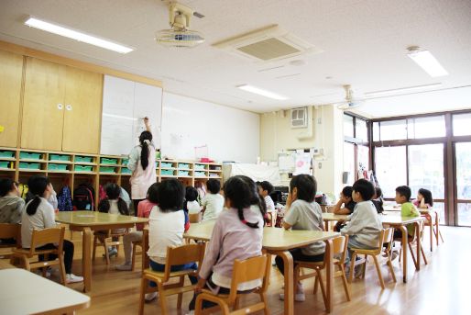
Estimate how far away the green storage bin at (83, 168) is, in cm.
590.6
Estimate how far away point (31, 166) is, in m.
5.344
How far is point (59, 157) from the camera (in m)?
5.641
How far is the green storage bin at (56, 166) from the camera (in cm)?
560.2
